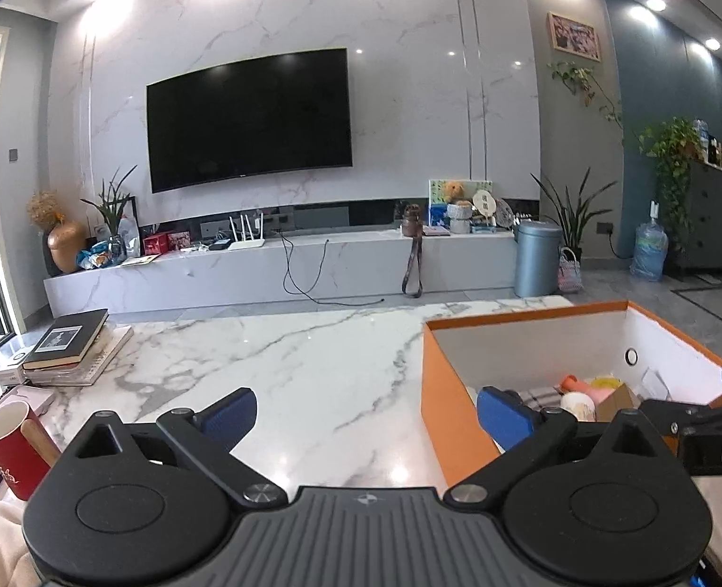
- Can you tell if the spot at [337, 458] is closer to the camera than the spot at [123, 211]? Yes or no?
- yes
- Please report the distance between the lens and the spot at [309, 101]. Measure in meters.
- 1.70 m
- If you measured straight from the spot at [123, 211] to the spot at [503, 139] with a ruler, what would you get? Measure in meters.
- 2.47 m
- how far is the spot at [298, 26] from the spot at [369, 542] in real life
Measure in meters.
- 2.28 m
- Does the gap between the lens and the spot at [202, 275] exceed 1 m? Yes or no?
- yes
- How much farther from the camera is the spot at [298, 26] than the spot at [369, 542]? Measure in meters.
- 1.57 m
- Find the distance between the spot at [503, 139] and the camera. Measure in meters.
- 1.88 m
